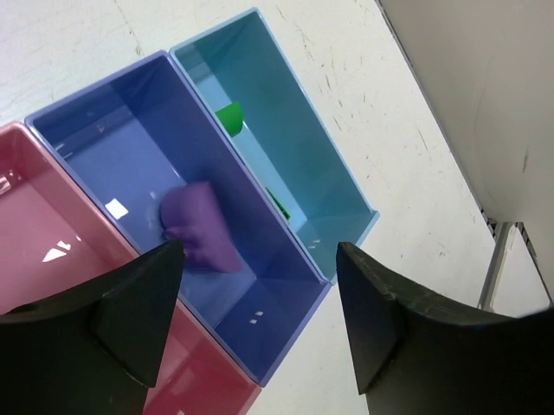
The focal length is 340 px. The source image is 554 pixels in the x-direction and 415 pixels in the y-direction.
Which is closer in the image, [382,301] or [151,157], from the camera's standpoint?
[382,301]

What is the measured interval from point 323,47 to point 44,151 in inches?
11.98

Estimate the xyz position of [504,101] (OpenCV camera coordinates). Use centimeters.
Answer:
(35.5, -16.6, 51.0)

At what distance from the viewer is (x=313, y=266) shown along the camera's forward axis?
21.5 cm

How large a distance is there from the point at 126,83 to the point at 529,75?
1.786 feet

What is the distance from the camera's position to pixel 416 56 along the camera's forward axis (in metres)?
0.54

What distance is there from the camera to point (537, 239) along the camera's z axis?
63.7 centimetres

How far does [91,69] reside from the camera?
0.21 metres

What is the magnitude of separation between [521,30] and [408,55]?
5.89 inches

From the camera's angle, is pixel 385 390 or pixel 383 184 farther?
pixel 383 184

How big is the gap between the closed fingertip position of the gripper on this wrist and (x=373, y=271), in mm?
58

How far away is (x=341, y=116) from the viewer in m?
0.36

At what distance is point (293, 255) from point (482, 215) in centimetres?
53.2

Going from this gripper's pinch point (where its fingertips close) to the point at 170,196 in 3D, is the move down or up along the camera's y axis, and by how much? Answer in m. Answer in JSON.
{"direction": "up", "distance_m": 0.026}

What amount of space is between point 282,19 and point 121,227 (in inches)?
10.66

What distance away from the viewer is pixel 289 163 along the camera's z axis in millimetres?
279

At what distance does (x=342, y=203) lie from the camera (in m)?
0.27

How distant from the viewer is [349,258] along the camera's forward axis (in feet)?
0.41

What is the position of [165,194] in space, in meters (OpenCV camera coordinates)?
(-0.071, -0.011, 0.231)

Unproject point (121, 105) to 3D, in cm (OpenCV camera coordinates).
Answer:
(-9.4, -6.7, 21.2)

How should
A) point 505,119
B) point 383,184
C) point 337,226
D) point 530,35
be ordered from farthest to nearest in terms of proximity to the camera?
point 505,119, point 530,35, point 383,184, point 337,226

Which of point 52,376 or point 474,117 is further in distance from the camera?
point 474,117

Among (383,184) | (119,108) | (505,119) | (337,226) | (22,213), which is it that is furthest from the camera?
(505,119)

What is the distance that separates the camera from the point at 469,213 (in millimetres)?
529

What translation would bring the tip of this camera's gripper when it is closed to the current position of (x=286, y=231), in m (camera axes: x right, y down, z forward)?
(0.015, -0.004, 0.056)

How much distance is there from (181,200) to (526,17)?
0.51 metres

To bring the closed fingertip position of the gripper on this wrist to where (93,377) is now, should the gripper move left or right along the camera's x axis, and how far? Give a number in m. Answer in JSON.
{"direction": "left", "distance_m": 0.035}
